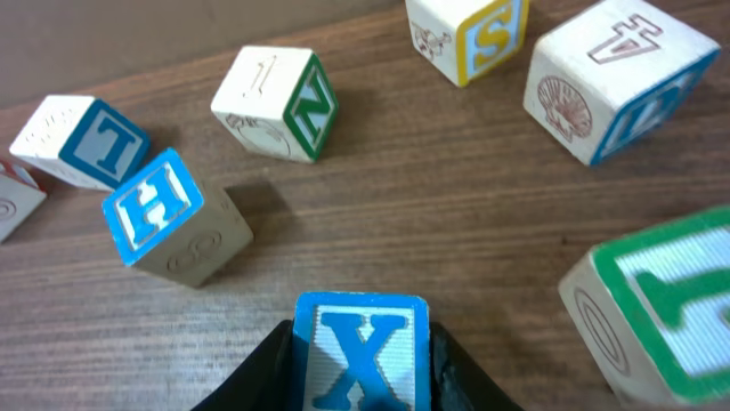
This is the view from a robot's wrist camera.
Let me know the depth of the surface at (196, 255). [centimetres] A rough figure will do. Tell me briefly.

Roughly 12 cm.

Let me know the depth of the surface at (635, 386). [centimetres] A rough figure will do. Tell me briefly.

Roughly 8 cm.

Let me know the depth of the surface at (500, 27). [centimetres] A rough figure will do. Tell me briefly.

Roughly 13 cm.

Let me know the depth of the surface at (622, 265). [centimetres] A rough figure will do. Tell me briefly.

Roughly 8 cm.

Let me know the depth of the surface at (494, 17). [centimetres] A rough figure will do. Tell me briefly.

Roughly 12 cm.

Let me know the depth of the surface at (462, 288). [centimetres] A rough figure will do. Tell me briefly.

Roughly 11 cm.

